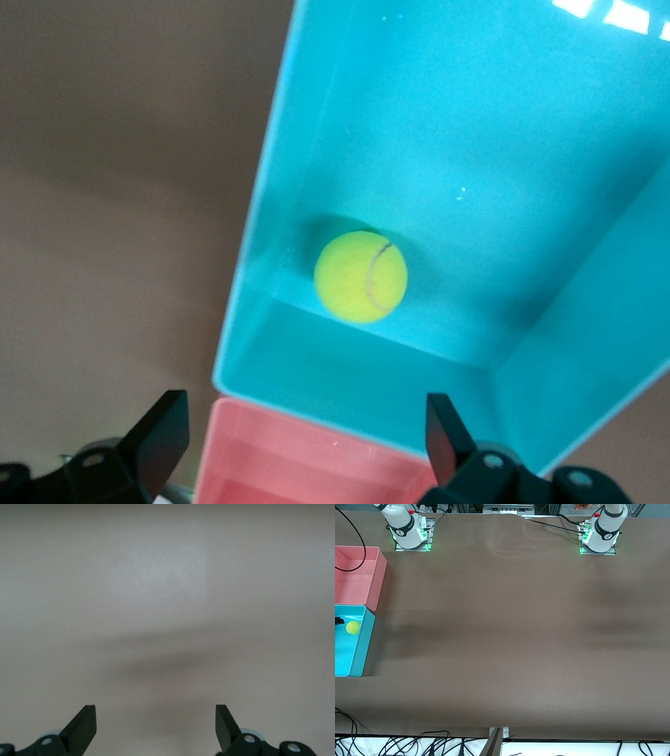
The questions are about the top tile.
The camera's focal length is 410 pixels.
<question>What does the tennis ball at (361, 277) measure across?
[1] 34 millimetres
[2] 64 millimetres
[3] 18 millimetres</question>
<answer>[2] 64 millimetres</answer>
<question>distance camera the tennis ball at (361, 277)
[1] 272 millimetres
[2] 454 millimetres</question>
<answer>[1] 272 millimetres</answer>
